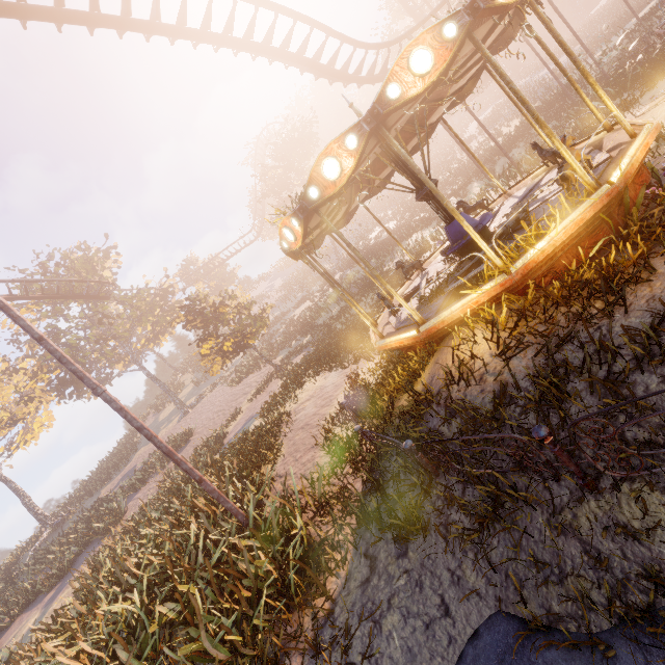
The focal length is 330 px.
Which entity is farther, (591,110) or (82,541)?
(82,541)

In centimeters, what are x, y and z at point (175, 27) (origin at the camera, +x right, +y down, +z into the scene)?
(-541, -1048, 1142)

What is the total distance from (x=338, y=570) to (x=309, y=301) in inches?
1301

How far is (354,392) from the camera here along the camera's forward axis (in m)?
9.95

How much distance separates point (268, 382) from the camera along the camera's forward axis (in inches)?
902

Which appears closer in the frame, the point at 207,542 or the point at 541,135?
the point at 207,542

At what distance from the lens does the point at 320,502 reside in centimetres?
642

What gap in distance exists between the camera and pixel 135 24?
10.7 m

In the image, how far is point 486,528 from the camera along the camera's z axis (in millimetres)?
4121

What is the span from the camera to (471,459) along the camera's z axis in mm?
4613

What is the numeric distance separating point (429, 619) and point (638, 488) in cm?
277

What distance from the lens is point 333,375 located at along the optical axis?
13.2 meters

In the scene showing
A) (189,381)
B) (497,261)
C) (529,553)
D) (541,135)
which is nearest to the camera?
(529,553)

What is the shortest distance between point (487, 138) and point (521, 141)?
45.2 ft

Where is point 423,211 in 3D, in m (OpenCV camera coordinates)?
(9.29, -12.37, 33.97)

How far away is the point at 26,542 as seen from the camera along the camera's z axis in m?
31.7

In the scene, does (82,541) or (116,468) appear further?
(116,468)

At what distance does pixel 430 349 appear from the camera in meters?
7.33

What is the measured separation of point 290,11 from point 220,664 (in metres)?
19.7

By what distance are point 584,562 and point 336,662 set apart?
3088 mm

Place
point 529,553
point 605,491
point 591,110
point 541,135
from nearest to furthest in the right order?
point 605,491 → point 529,553 → point 591,110 → point 541,135

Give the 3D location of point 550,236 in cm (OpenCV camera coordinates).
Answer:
(366, -162, 559)

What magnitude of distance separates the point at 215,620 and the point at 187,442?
20926mm
